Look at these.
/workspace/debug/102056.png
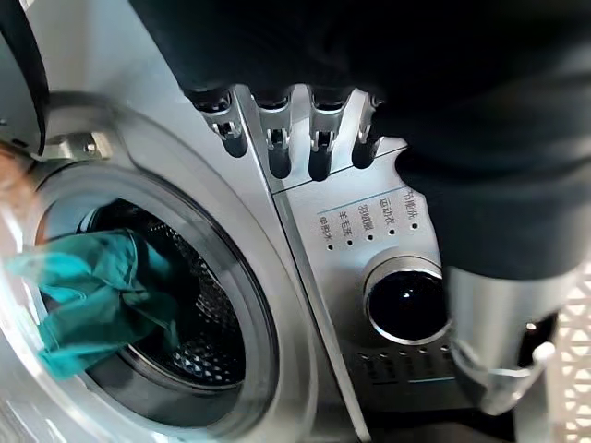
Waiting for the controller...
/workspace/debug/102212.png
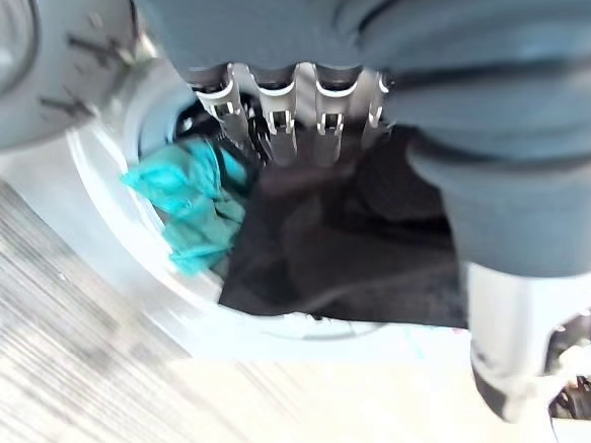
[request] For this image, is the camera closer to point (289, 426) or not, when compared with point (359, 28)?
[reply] No.
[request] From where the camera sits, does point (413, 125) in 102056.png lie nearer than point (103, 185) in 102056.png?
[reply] Yes.
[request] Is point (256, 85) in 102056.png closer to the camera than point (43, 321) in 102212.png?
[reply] Yes.
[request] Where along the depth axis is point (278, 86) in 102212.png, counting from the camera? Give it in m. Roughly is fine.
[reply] Around 0.12 m.
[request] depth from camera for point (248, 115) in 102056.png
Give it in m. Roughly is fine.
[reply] Around 0.20 m.
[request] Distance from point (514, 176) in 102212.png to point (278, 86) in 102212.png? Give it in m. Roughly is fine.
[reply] Around 0.08 m.
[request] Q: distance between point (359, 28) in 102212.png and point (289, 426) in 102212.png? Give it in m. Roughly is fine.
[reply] Around 0.94 m.
